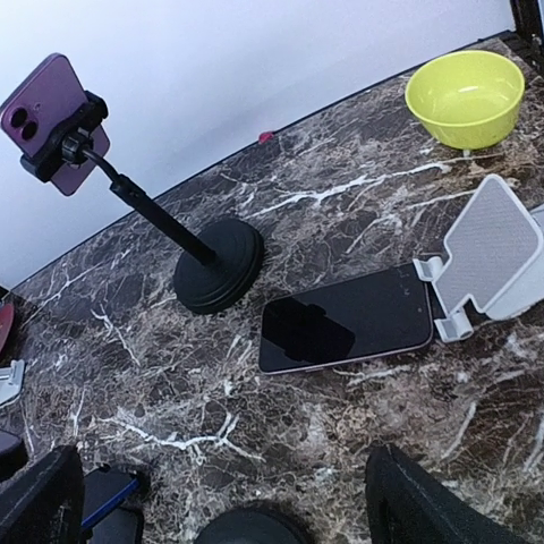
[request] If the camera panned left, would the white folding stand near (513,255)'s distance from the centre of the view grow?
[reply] yes
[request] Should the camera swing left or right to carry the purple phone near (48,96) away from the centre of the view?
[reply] right
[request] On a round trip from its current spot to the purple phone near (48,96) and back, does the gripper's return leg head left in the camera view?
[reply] no
